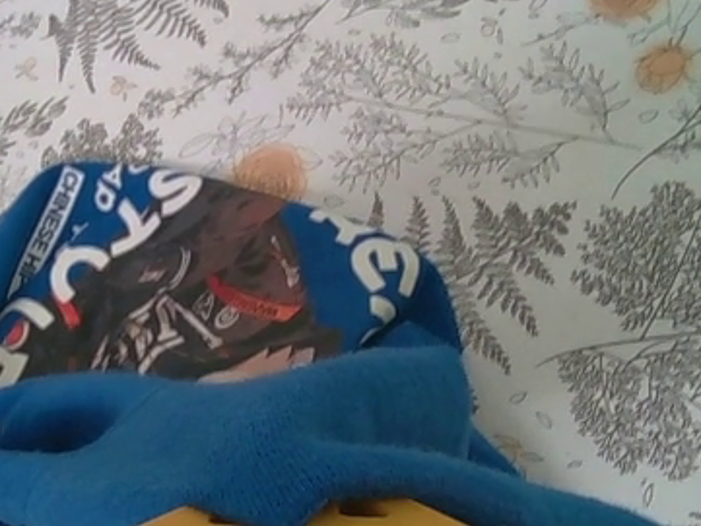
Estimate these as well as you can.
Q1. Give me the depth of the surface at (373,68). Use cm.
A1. 35.4 cm

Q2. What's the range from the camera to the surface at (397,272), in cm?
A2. 30.0 cm

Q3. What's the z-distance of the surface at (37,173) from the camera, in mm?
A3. 389 mm

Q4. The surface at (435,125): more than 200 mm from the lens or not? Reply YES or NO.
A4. YES

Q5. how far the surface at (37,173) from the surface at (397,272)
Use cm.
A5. 20.8 cm

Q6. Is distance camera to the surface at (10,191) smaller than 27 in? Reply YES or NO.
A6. YES

